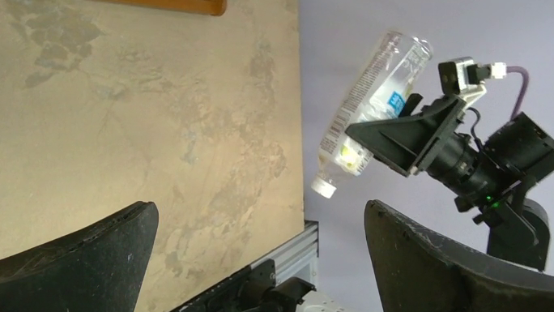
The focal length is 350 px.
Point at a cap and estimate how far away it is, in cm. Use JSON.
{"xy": [321, 185], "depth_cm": 40.4}
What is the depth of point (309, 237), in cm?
91.3
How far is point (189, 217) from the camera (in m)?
0.591
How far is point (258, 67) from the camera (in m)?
0.716
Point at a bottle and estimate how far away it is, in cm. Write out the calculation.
Pixel: (376, 99)
Edge pixels: (318, 192), (414, 37)
Span in the image = sqrt((414 - 318)**2 + (192 - 37)**2) = 182 px
Physical span ~ 20.2 cm
Depth = focal length * physical span / span in the image = 350 * 20.2 / 182 = 38.8 cm
